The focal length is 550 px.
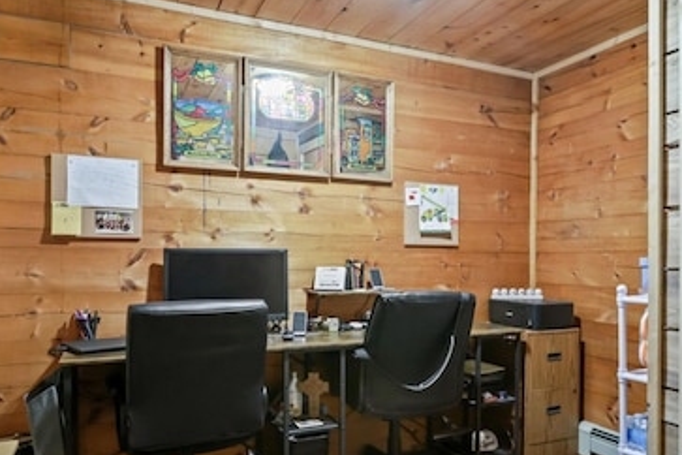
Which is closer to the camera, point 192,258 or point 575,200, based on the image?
point 192,258

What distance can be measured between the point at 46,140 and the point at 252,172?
93 cm

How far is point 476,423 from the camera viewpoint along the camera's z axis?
2.78 meters

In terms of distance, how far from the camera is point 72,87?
2.62 meters

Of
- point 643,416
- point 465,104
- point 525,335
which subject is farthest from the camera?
point 465,104

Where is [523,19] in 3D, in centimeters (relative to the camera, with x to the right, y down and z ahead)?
(96, -108, 286)

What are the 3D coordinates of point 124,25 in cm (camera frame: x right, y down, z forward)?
(-101, -95, 272)

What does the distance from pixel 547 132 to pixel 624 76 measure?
2.04 ft

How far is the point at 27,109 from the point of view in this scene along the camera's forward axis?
8.36ft

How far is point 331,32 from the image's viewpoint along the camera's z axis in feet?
10.1

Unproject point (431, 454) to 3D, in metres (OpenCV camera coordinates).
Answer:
(0.52, 1.30, 3.05)

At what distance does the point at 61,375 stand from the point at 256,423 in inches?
30.0

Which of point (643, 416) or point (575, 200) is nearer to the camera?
point (643, 416)

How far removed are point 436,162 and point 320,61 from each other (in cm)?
90

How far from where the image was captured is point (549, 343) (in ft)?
9.64

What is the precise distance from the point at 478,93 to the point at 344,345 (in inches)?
75.6

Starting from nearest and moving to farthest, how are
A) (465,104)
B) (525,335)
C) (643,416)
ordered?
(643,416), (525,335), (465,104)

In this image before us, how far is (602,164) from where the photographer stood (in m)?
3.08

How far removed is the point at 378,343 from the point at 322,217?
91 centimetres

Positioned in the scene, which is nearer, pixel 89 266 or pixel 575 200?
pixel 89 266

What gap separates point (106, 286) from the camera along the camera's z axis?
8.57ft

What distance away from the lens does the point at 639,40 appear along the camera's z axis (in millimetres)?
2892

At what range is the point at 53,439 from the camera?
82.6 inches
